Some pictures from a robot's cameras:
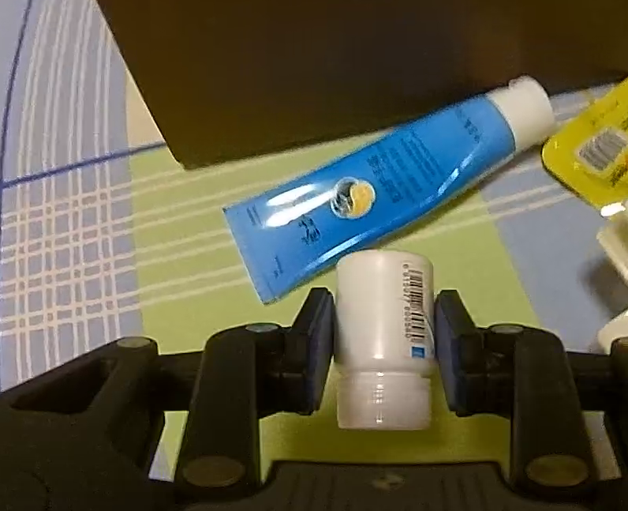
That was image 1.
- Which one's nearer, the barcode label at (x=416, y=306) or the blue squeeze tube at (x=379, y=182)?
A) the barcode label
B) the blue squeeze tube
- A
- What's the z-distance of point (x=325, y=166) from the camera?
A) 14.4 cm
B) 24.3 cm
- B
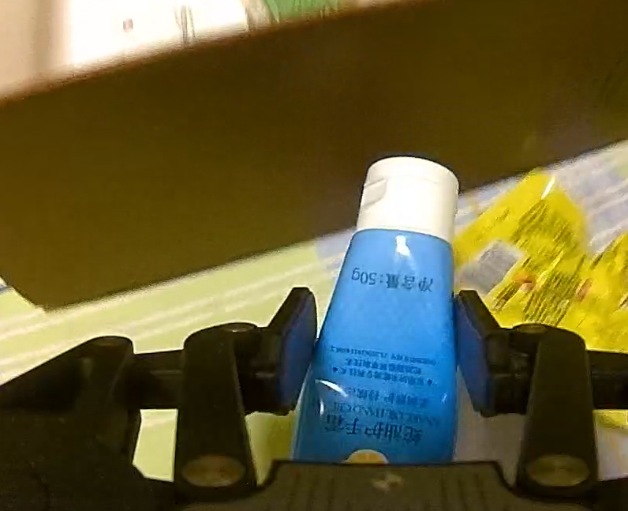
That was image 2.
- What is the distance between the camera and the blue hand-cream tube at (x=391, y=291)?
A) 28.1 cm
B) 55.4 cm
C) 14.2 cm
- C
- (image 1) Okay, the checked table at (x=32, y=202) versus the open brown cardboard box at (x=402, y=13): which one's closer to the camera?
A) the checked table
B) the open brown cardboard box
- B
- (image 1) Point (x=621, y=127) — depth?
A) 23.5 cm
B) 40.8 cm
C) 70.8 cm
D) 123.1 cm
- A
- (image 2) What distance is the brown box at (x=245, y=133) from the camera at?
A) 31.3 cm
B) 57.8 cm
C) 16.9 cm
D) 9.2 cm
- C
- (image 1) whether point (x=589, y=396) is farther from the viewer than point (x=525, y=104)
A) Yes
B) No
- B
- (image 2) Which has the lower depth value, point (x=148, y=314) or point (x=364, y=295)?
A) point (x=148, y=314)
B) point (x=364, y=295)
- B
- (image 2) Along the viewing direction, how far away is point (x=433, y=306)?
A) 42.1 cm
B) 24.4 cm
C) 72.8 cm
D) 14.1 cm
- D
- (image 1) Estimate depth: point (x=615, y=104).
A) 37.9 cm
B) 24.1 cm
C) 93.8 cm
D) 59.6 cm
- B
